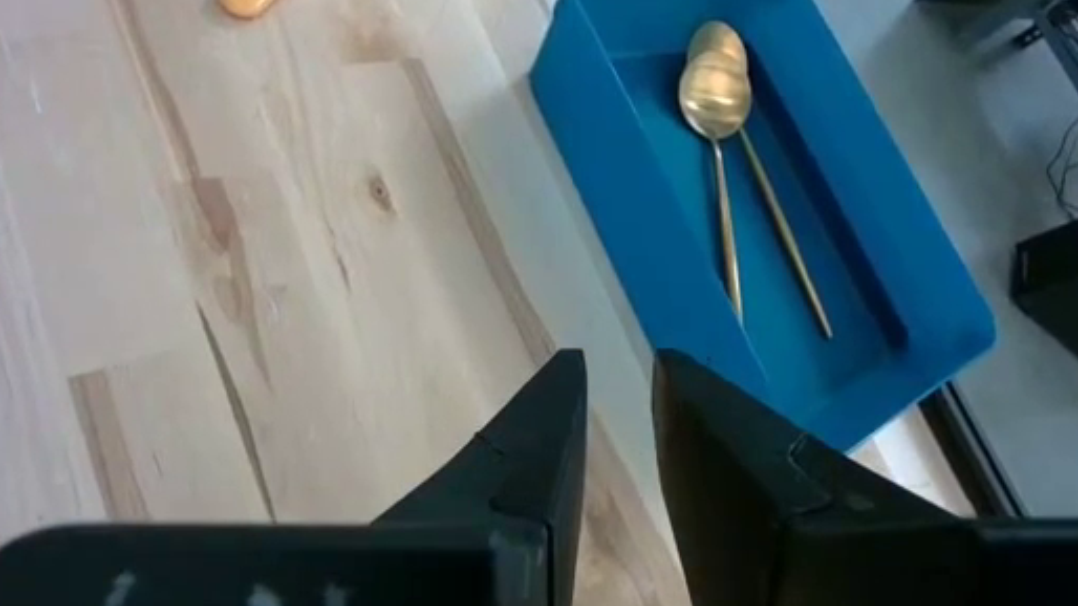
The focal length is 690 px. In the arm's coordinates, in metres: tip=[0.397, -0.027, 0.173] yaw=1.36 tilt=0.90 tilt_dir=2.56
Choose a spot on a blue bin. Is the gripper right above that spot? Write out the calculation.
Blue bin: at (911, 315)
Going straight down, the gripper lands at: (399, 509)
Offset right in the picture ≈ 0.295 m
Offset up in the picture ≈ 0.126 m
Picture right, in the arm's axes = (cos(yaw), sin(yaw)) = (cos(1.36), sin(1.36)) = (0.209, 0.978)
Picture up, in the arm's axes = (-sin(yaw), cos(yaw)) = (-0.978, 0.209)
Move = offset right * picture right + offset up * picture up = 0.295 * (0.209, 0.978) + 0.126 * (-0.978, 0.209) = (-0.062, 0.315) m
New position = tip + move = (0.397, -0.027) + (-0.062, 0.315) = (0.335, 0.288) m
Length of the move = sqrt((-0.062)^2 + 0.315^2) = 0.321 m
Lined up (within 0.02 m)? 0.321 >= 0.02, so no
